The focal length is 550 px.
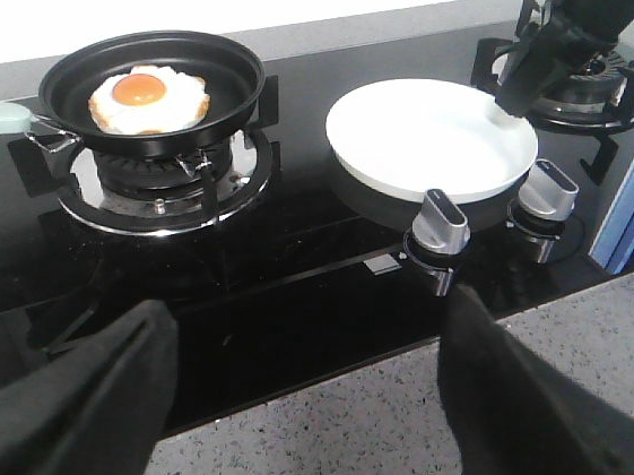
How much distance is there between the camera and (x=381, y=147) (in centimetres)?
50.1

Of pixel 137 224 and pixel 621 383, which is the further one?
pixel 137 224

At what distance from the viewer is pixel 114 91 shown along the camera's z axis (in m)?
0.425

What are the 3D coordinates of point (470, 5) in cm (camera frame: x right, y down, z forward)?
(22.1, -33.4, 78.8)

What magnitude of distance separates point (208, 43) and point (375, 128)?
0.170 m

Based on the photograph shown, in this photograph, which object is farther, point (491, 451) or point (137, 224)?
point (137, 224)

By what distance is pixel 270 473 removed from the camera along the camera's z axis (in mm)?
293

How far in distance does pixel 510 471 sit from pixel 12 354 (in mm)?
333

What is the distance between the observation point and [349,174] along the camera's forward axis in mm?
476

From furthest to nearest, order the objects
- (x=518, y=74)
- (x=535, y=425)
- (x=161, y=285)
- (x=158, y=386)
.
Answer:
1. (x=518, y=74)
2. (x=161, y=285)
3. (x=158, y=386)
4. (x=535, y=425)

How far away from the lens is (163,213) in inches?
16.50

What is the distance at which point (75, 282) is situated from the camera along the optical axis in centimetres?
38.3

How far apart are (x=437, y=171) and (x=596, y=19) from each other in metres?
0.159

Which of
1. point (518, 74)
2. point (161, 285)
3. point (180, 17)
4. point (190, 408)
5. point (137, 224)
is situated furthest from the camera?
point (180, 17)

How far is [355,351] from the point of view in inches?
13.58

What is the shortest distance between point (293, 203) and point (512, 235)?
0.172m

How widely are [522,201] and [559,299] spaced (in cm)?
8.8

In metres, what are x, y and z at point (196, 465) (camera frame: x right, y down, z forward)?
(-0.063, 0.118, 0.295)

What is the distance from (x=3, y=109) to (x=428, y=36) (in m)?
0.518

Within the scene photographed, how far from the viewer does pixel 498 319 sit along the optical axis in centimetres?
36.5

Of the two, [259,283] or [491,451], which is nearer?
[491,451]

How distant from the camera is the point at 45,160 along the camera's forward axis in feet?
1.353

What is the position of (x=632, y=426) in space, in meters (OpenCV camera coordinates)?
(0.041, 0.024, 0.073)
